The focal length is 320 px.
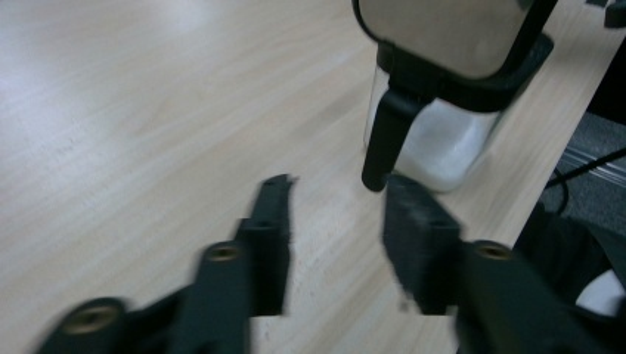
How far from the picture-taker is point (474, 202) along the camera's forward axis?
199mm

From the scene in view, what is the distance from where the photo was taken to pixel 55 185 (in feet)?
0.66

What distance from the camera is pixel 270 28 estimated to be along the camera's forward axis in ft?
1.10

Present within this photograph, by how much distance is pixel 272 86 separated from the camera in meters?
0.27

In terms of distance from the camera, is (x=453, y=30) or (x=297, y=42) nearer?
(x=453, y=30)

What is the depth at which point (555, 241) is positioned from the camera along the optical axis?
11.02 inches

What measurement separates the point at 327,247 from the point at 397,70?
0.323 feet

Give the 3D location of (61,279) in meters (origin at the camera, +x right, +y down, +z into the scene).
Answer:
(-0.130, 0.053, 0.164)

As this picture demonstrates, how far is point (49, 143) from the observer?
0.22m

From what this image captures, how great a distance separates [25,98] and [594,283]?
1.556ft

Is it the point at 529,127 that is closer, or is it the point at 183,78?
the point at 529,127

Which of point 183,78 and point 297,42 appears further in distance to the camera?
point 297,42

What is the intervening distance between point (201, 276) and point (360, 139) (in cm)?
18.6

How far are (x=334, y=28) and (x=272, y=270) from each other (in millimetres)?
319

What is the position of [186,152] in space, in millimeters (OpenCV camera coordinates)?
(-87, -17, 221)

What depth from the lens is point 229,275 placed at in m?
0.06

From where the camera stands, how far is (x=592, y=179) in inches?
42.13

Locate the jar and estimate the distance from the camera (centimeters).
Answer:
[442,139], 17.3 centimeters
